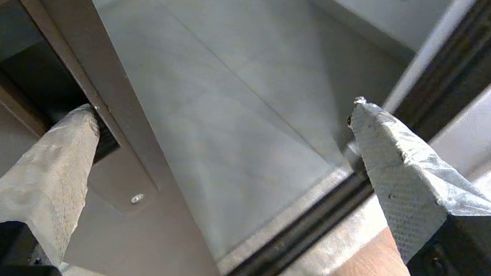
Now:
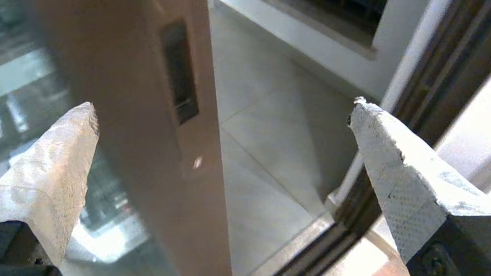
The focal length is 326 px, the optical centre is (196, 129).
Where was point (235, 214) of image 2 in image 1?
[251, 164]
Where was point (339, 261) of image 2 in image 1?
[358, 209]
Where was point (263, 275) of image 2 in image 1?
[280, 223]
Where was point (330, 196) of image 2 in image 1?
[350, 145]
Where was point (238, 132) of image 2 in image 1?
[253, 80]
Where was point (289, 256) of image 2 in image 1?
[306, 205]
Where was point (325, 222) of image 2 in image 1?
[344, 172]
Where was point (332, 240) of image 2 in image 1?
[351, 189]
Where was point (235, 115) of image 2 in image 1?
[249, 62]
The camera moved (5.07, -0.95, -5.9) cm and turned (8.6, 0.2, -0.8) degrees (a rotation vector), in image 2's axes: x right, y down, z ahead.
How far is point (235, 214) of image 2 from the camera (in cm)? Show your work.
In image 1: (251, 164)
Lens distortion: small
With the camera's turn undone = (251, 164) rotated by (-8.6, -0.2, 0.8) degrees = (251, 215)
Shift in x = 251 − 235 = 16 px
Pixels from centre = 251 − 196 = 55 px
Depth = (focal length × move right − pixels from centre × move ahead) / shift = (326 × 5.07 − 55 × (-5.9)) / 16 = (1652.82 − (-324.5)) / 16 = 1977.32 / 16 = 123.6 cm
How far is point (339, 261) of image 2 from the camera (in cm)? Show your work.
In image 1: (358, 209)
Lens distortion: small
With the camera's turn undone = (358, 209) rotated by (-8.6, -0.2, 0.8) degrees = (363, 266)
Shift in x = 363 − 339 = 24 px
Pixels from centre = 363 − 196 = 167 px
Depth = (focal length × move right − pixels from centre × move ahead) / shift = (326 × 5.07 − 167 × (-5.9)) / 24 = (1652.82 − (-985.3)) / 24 = 2638.12 / 24 = 109.9 cm
